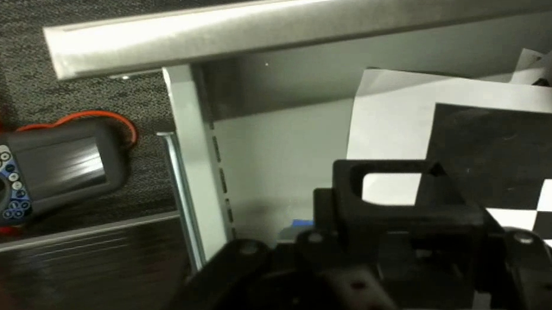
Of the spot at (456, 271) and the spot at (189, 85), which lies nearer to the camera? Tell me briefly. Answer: Pretty sure it's the spot at (456, 271).
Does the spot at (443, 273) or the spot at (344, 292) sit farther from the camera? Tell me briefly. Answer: The spot at (443, 273) is the farther one.
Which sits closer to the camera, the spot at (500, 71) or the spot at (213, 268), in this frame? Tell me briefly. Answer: The spot at (213, 268) is closer.
